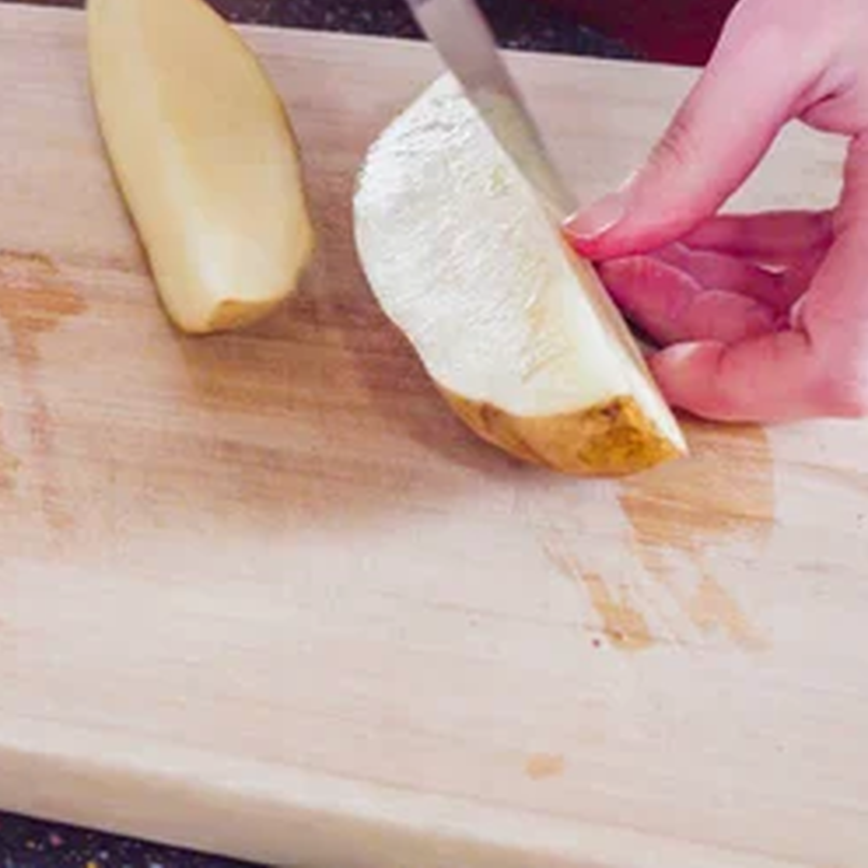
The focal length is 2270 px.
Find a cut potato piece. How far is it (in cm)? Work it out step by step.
Position in the image: (502, 299)
Opposite edges: (386, 127), (624, 474)
Span in pixels = √((624 − 386)² + (474 − 127)²) = 421 px
Real span ≈ 9.3 cm
Depth = focal length × real span / span in pixels = 2270 × 9.3 / 421 = 50.1 cm
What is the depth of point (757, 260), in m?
0.544
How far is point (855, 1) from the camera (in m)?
0.468
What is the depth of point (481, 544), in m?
0.467
